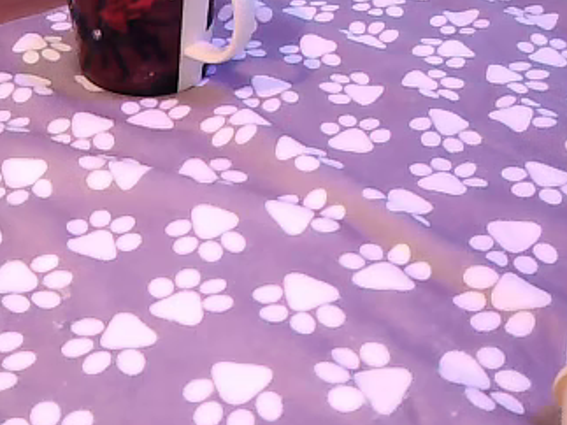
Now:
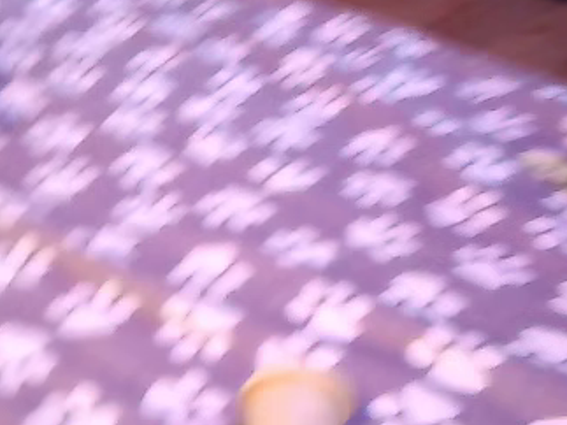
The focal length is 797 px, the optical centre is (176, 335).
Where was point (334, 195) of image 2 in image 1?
out of view
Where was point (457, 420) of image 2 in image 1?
out of view
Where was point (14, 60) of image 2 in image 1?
[311, 14]
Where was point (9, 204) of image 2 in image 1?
[303, 155]
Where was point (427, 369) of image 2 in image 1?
out of view
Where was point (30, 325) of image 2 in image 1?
[323, 275]
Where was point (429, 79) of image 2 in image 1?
out of view
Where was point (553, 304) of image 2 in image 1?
out of view
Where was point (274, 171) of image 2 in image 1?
out of view
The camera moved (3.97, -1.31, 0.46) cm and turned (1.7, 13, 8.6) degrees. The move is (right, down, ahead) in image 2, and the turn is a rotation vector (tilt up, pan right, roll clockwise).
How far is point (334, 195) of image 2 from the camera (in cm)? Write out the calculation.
In image 1: out of view, so can't triangulate
Depth ≈ 39.1 cm
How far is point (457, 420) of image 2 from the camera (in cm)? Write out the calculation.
In image 1: out of view, so can't triangulate
Depth ≈ 28.4 cm
